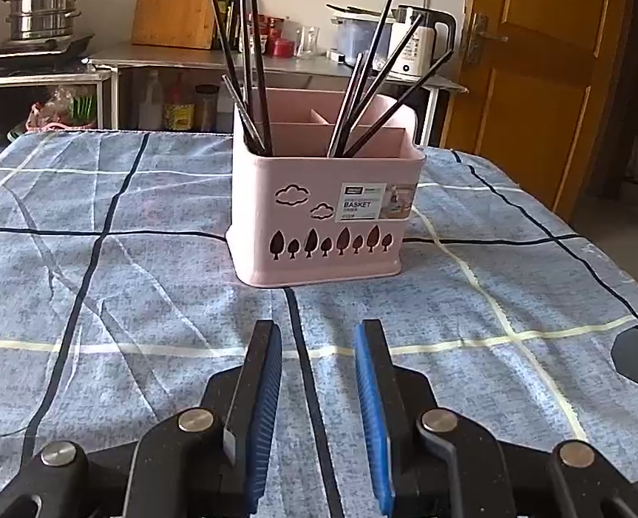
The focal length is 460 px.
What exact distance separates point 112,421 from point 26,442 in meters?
0.05

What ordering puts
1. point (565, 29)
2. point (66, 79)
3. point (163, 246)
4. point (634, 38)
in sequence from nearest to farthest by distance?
point (163, 246)
point (66, 79)
point (565, 29)
point (634, 38)

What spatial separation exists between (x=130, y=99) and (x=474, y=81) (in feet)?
3.99

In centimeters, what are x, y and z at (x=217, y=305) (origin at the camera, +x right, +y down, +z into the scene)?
(-7.5, 3.5, 33.0)

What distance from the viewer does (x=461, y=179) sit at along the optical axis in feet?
2.09

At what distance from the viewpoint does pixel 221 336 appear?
0.997 feet

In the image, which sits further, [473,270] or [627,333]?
[473,270]

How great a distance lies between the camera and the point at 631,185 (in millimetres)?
2885

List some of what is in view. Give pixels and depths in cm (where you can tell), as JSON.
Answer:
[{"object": "metal counter", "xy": [253, 61], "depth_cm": 31.0}, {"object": "blue checked cloth", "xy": [69, 290], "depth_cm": 31.6}, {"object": "kettle", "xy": [423, 39]}, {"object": "pink utensil basket", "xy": [319, 216], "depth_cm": 35.3}]

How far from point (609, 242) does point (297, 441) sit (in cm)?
262.9

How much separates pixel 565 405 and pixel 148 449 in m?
0.30

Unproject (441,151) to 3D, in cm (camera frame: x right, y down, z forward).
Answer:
(20.3, -17.4, 71.7)

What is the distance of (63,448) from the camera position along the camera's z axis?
2.72 inches

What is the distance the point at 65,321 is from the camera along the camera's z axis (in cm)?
28.8

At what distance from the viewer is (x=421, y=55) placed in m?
1.29

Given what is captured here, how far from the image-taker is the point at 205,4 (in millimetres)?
1409

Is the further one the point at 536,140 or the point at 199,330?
the point at 536,140

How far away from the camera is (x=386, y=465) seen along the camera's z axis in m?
0.08
